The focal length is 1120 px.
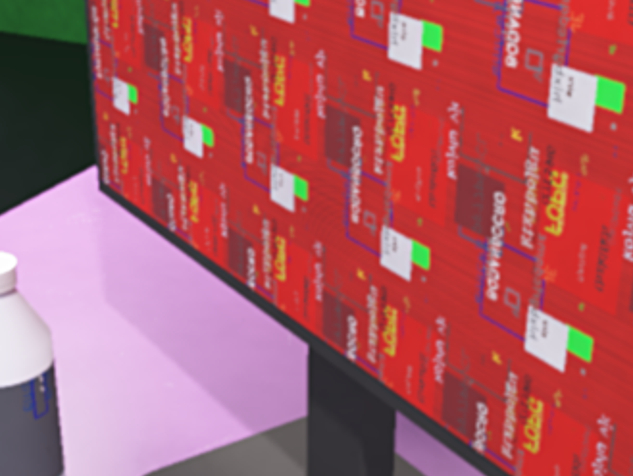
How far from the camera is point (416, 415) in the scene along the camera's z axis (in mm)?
557

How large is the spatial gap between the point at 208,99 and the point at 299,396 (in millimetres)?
259

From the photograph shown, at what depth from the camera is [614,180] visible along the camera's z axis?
0.411 m

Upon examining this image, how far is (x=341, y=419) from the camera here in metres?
0.640

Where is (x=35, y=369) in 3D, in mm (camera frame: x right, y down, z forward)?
(-164, 77, 668)

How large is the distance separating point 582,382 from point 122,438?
1.364 feet

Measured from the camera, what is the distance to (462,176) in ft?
1.595

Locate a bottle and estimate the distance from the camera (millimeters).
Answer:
[2,396], 661 millimeters

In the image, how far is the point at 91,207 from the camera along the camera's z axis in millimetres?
1168

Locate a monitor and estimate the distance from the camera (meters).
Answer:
[522, 176], 0.454 meters

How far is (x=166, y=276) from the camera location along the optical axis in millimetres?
1017

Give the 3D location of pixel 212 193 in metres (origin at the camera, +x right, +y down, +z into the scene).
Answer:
(-0.064, -0.027, 0.694)

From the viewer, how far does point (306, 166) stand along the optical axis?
59.4cm

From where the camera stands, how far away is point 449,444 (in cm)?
53.9
